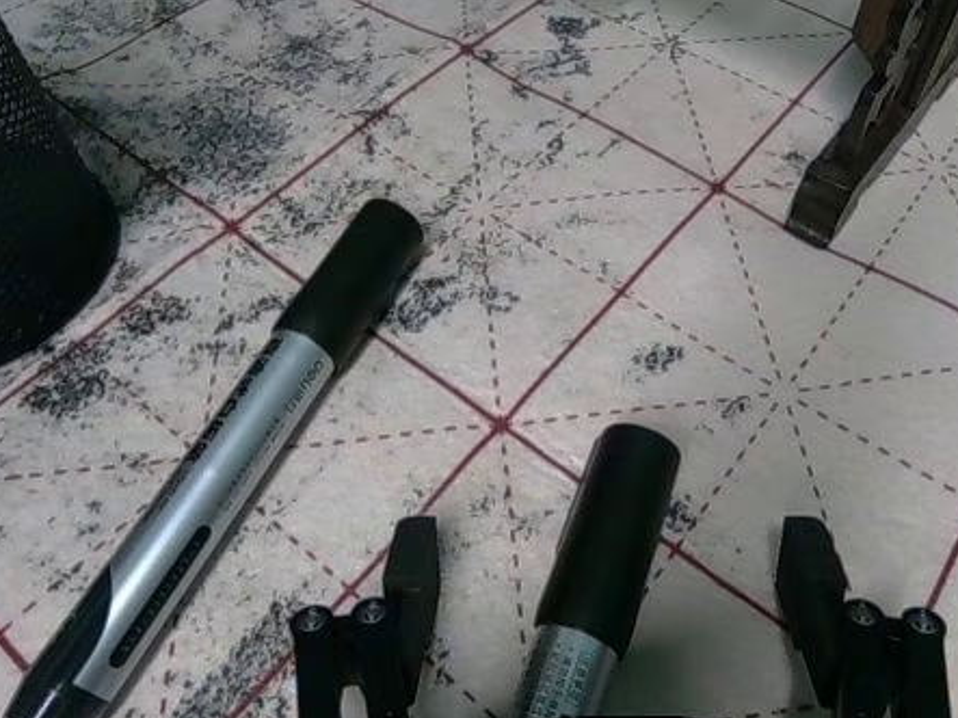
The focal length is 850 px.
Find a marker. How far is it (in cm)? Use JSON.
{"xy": [111, 630], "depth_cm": 15.9}
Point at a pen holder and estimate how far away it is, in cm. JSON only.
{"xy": [1, 230], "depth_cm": 19.4}
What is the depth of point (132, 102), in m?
0.272
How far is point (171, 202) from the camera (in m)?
0.245
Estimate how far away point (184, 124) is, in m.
0.266
